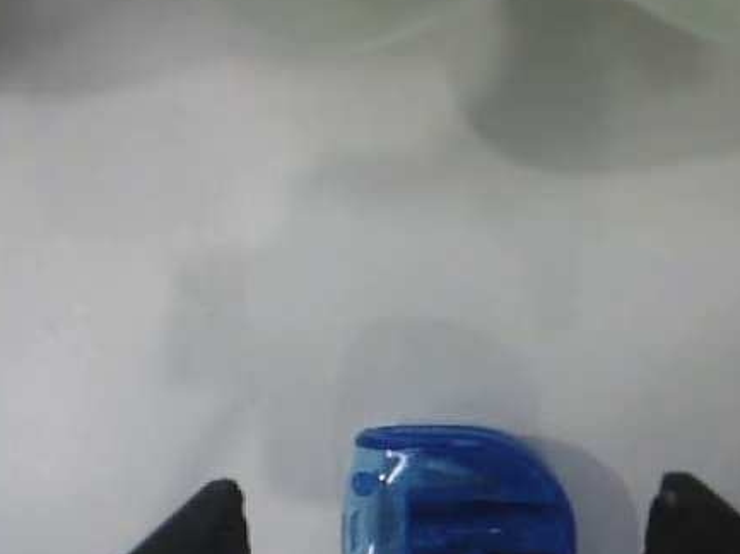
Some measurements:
Need the vertical delta between the gripper's pointing axis and the glossy blue plastic pencil sharpener in end-effector coordinates. Use meters. Number only. Use signs: + is down. Answer: 0.019
How far does the glossy blue plastic pencil sharpener sit to either side of the jaws? Use meters. Number only. Count right as positive. Answer: 0.003
How much farther forward along the tool axis is the glossy blue plastic pencil sharpener than the fingertips? Use meters. Number only. Answer: 0.019
